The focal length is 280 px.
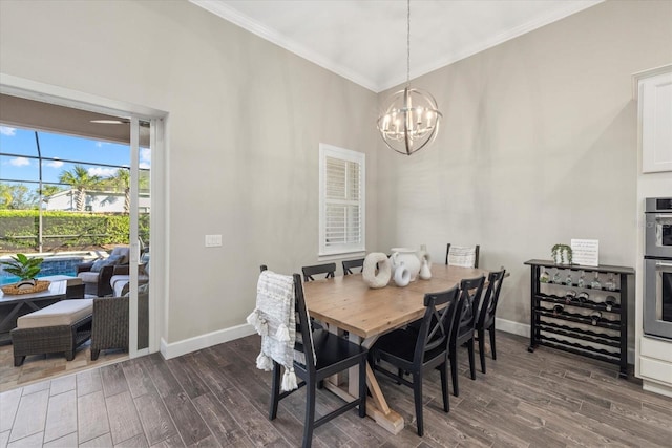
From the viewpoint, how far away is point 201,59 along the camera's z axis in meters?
2.96

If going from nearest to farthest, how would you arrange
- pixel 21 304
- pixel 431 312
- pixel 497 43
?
pixel 431 312 → pixel 21 304 → pixel 497 43

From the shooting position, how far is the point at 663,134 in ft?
7.23

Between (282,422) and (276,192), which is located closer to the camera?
(282,422)

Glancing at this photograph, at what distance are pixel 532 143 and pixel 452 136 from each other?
1.01 meters

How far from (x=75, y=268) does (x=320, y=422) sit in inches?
170

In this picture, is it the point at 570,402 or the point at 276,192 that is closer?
the point at 570,402

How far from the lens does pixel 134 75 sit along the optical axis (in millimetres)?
2572

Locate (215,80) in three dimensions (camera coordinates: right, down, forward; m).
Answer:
(-1.32, -1.58, 3.07)

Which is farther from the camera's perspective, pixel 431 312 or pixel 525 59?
pixel 525 59

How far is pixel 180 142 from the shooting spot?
284 centimetres

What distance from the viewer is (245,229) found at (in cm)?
334

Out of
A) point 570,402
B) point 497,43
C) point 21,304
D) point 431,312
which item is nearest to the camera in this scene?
point 431,312

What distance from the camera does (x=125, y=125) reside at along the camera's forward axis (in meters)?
3.01

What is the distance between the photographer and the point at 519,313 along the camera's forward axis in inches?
135

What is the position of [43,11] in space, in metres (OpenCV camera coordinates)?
(-2.27, -1.65, 2.17)

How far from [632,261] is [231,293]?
13.6 feet

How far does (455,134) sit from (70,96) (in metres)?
4.22

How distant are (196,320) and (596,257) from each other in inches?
162

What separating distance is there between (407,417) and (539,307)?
6.64 feet

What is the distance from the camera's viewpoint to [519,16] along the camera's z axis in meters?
3.22

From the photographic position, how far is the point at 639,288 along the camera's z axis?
2.30 m

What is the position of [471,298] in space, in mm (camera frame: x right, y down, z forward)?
(1104, 605, 2268)
